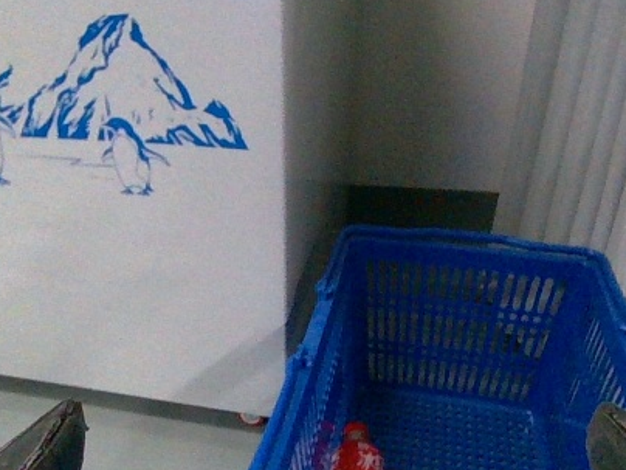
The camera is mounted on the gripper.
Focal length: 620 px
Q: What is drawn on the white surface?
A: It has blue drawings of a snowy mountain and penguins.
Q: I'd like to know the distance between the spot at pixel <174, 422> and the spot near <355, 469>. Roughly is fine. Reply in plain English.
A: Looks like 25 cm.
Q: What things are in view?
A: Blue basket, red object, white panel with drawings, gripper fingers
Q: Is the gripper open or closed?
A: The gripper is open, with its two fingers wide apart.
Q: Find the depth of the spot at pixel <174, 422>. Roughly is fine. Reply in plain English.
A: About 76 cm.
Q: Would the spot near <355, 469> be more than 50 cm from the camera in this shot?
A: yes
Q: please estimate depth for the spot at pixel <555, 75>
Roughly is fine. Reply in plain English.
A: Depth: 114 cm.
